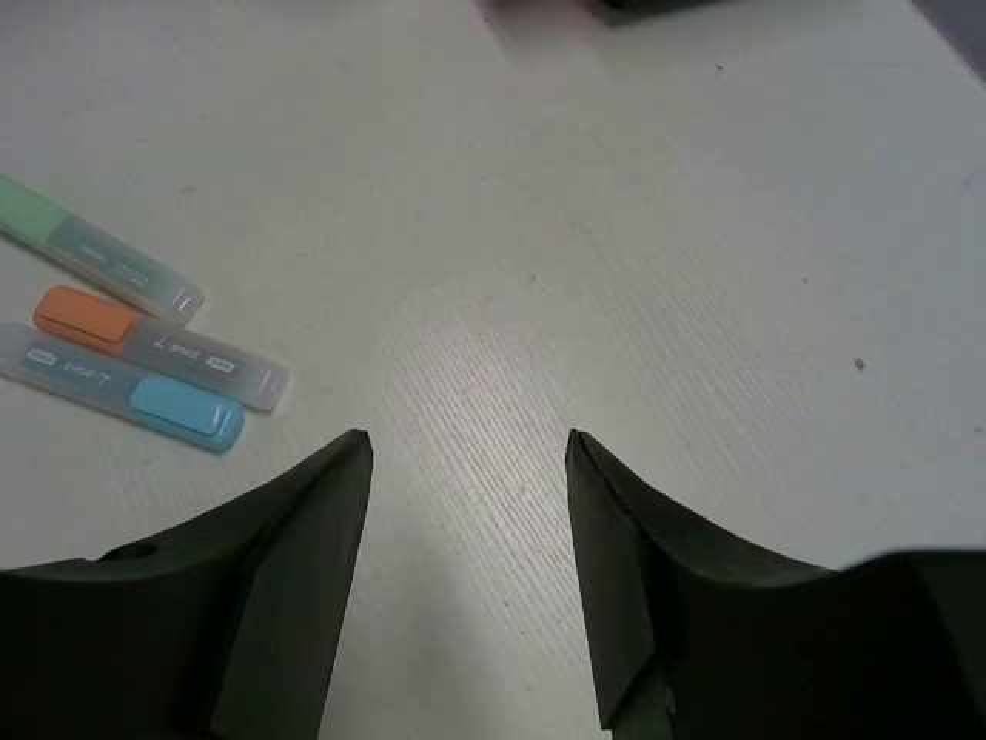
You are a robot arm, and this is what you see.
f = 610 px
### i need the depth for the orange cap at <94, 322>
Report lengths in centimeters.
27.3 cm

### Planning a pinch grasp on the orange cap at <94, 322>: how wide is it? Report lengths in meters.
0.023 m

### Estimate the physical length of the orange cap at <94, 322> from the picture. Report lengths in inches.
1.7 in

